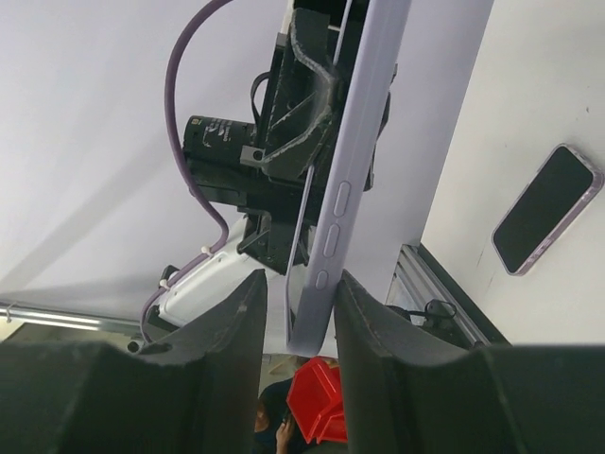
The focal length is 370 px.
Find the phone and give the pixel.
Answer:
[546, 208]

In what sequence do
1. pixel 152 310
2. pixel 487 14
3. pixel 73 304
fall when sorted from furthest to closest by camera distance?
pixel 73 304 > pixel 487 14 > pixel 152 310

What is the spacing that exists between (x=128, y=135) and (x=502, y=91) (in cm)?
66.7

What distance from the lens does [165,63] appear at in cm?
68.1

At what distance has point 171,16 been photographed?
25.75 inches

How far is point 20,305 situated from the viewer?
849mm

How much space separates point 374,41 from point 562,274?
382mm

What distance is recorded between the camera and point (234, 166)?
284mm

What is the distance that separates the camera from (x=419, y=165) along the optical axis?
77.2 cm

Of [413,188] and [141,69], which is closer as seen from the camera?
[141,69]

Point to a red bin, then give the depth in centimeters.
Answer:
(317, 402), 89.7 centimeters

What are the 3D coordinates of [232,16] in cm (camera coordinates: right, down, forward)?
(-12.8, -38.6, 65.7)

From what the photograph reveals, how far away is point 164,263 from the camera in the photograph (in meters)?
0.83

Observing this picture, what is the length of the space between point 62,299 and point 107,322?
11.6 cm

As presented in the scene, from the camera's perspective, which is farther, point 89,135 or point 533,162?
point 89,135

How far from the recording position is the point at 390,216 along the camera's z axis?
2.661ft

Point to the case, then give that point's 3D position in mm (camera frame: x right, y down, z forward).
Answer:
[354, 151], at (16, -24, 111)

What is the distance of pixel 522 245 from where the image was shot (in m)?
0.43

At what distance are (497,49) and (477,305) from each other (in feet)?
1.28

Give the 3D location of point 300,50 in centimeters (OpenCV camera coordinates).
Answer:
(-0.2, -8.9, 18.0)
